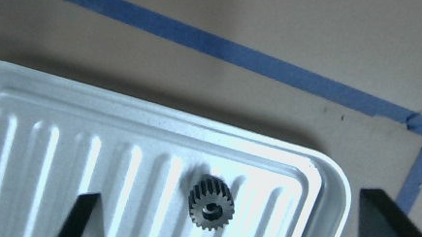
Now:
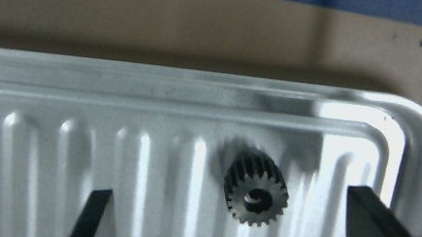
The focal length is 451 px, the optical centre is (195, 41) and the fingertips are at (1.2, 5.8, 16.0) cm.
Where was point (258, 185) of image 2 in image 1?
[215, 200]
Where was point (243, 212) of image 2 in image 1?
[200, 218]
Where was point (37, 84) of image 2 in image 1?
[64, 102]
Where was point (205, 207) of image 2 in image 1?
[170, 211]
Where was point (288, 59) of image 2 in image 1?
[250, 113]
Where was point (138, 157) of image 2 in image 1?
[128, 167]
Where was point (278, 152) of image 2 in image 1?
[231, 179]
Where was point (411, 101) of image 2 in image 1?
[329, 157]
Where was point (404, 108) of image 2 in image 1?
[323, 161]
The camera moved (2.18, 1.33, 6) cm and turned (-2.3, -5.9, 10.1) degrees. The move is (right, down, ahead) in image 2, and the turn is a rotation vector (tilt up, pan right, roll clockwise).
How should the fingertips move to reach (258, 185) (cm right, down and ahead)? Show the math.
In image 1: (215, 200)
Lens distortion: small
Without the rotation = (215, 200) rotated by (2.3, 5.9, -10.1) degrees = (287, 172)
Disparity in x = 287 - 258 = 29 px
Pixels from centre = 287 - 195 = 92 px
Depth = (focal length * move right - pixels from centre * move ahead) / disparity = (451 * 2.18 - 92 * 6) / 29 = (983.18 - 552) / 29 = 431.18 / 29 = 14.9 cm
Right of the camera = (x - centre x) * depth / focal length = (258 - 195) * 14.9 / 451 = 2.1 cm
Down from the camera = (y - centre y) * depth / focal length = (185 - 41) * 14.9 / 451 = 4.8 cm
From the fingertips = (right, down, depth) - fingertips = (2.1, 4.8, 14.9) - (1.2, 5.8, 16.0) = (0.9, -1.0, -1.1) cm
Between the fingers? maybe
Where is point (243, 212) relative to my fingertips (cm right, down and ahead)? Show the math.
In image 1: (200, 218)
Lens distortion: small
Without the rotation = (200, 218) rotated by (2.3, 5.9, -10.1) degrees = (275, 191)
Disparity in x = 275 - 243 = 32 px
Pixels from centre = 275 - 195 = 80 px
Depth = (focal length * move right - pixels from centre * move ahead) / disparity = (451 * 2.18 - 80 * 6) / 32 = (983.18 - 480) / 32 = 503.18 / 32 = 15.7 cm
Right of the camera = (x - centre x) * depth / focal length = (243 - 195) * 15.7 / 451 = 1.7 cm
Down from the camera = (y - centre y) * depth / focal length = (212 - 41) * 15.7 / 451 = 6.0 cm
From the fingertips = (right, down, depth) - fingertips = (1.7, 6.0, 15.7) - (1.2, 5.8, 16.0) = (0.5, 0.2, -0.3) cm
Between the fingers? yes
